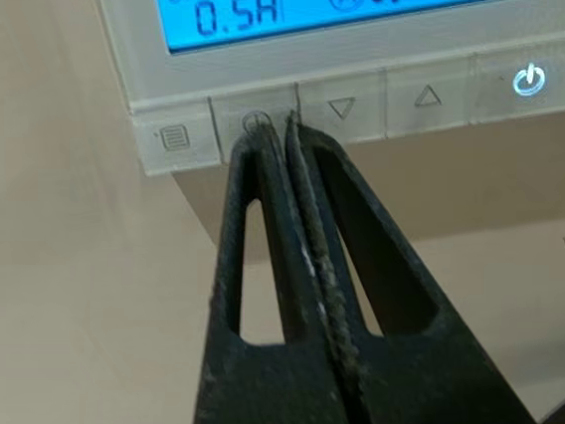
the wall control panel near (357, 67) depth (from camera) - 0.115m
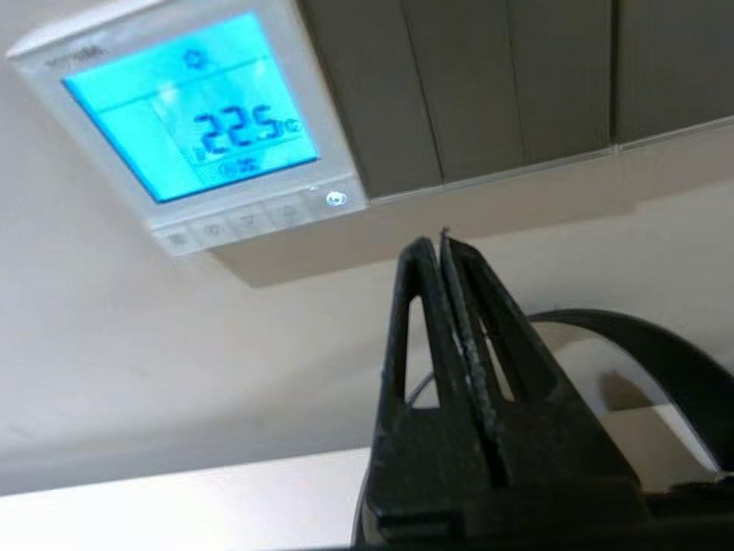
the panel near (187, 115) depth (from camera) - 0.158m
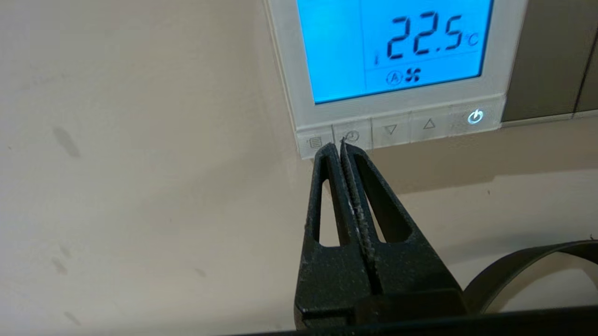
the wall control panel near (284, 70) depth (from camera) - 0.110m
